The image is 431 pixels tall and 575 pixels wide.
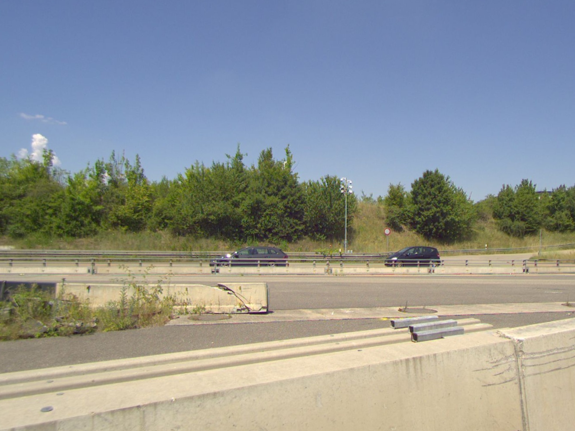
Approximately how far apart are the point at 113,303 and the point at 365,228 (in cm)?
4569

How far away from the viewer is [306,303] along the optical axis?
29.3ft

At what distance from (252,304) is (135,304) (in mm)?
2105

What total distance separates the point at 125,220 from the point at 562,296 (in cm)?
4213

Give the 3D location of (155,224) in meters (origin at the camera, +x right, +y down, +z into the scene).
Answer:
(-13.79, 0.90, 45.71)

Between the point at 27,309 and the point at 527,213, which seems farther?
the point at 527,213

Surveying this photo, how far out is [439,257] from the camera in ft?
78.8

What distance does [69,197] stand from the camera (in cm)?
4329

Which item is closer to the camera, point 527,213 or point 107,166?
point 107,166

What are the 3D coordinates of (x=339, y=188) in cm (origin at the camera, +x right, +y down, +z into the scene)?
(526, -262, 4250)

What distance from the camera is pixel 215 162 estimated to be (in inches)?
1796

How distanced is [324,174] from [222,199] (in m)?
11.6

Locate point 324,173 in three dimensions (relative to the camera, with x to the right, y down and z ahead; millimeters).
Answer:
(4164, -4525, 47503)

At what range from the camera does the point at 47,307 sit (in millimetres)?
7179

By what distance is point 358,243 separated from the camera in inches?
1841

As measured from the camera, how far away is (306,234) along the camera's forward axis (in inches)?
1817

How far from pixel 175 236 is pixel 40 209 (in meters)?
13.3

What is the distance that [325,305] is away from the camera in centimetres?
863

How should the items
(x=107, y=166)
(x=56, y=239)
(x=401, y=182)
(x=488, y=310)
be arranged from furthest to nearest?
1. (x=401, y=182)
2. (x=107, y=166)
3. (x=56, y=239)
4. (x=488, y=310)

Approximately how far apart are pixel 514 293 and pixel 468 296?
1919 millimetres

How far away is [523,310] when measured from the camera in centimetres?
802

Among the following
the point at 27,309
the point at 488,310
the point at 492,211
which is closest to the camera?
the point at 27,309

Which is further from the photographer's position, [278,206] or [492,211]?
[492,211]
